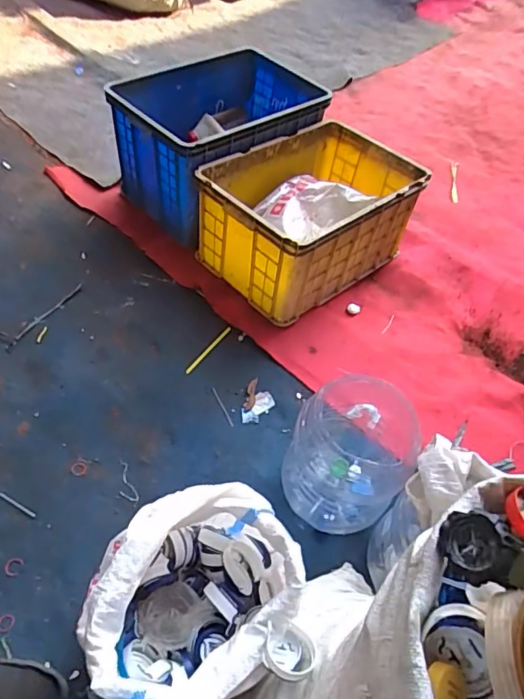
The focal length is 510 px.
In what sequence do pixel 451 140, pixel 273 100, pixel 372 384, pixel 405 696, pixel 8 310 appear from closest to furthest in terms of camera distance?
pixel 405 696 → pixel 372 384 → pixel 8 310 → pixel 273 100 → pixel 451 140

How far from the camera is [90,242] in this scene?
1.725m

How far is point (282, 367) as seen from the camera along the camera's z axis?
4.689 ft

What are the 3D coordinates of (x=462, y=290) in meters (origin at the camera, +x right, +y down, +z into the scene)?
(0.651, -0.191, 1.653)

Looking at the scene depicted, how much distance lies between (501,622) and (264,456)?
3.028ft

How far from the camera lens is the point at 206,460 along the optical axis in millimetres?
1256

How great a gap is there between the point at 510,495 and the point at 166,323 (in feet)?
3.906

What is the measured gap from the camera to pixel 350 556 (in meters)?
1.106

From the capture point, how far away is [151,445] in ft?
4.168

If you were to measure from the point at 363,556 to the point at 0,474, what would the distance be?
865mm

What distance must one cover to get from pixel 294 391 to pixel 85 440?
55.3 centimetres

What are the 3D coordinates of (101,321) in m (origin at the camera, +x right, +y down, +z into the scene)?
(-0.476, -0.083, 1.496)

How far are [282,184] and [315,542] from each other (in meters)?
1.108

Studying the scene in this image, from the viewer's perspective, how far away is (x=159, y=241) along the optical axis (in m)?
1.759

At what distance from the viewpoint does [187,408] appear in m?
1.337

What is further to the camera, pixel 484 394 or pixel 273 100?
pixel 273 100

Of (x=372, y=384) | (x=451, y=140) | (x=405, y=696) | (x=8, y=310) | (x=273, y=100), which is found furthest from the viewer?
(x=451, y=140)

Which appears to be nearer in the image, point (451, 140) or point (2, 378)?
point (2, 378)

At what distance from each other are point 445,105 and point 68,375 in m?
2.235

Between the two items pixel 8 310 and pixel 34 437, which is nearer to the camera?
pixel 34 437

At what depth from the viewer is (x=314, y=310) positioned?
1.537 m

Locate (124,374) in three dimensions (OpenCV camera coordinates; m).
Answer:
(-0.376, 0.069, 1.386)

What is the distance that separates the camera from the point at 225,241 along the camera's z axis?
152.2 centimetres
